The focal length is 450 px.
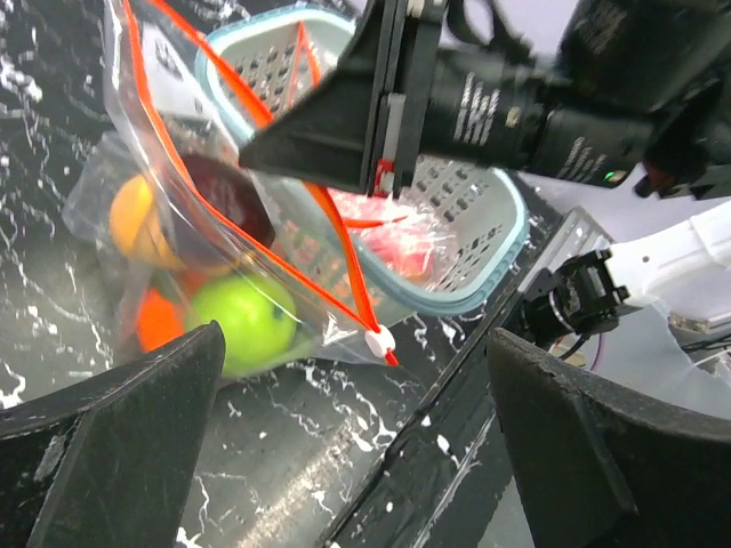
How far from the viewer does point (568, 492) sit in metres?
0.092

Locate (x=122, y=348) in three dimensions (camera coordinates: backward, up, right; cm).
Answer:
(-38.1, -6.1, -20.1)

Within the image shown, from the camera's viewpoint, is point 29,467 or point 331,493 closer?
point 29,467

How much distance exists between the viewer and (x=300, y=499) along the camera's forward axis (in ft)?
1.276

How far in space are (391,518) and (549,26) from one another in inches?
27.07

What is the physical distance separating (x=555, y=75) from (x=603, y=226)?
0.666 m

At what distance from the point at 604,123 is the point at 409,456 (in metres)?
0.359

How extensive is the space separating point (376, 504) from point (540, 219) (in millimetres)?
518

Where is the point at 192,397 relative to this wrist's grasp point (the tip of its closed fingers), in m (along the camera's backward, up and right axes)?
(0.024, -0.015, -0.045)

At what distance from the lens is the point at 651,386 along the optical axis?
0.660m

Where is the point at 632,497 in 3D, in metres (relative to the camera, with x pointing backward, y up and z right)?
(-0.070, -0.035, 0.044)

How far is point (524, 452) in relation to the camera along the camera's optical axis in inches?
4.53

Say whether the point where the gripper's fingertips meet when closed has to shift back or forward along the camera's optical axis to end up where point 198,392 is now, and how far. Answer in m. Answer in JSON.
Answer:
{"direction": "back", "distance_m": 0.020}

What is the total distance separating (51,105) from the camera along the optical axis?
0.450 metres

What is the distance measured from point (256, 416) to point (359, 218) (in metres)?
0.209

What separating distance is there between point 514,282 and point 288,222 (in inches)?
15.49

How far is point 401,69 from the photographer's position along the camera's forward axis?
20.6cm

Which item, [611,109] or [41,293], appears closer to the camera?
[611,109]

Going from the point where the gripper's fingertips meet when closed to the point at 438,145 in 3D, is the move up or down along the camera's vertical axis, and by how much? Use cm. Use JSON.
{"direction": "up", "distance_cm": 8.4}

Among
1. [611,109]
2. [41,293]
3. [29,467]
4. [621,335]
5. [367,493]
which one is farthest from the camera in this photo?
[621,335]

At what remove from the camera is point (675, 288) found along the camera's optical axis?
45.1cm

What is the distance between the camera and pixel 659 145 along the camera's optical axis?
225mm

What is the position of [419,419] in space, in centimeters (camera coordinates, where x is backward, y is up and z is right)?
(-47.5, -15.1, 6.6)

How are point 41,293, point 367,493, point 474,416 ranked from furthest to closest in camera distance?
point 474,416 → point 367,493 → point 41,293

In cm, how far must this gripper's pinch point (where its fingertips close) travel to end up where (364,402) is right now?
32.4

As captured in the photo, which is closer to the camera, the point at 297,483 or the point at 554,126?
the point at 554,126

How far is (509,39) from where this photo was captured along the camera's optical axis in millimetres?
208
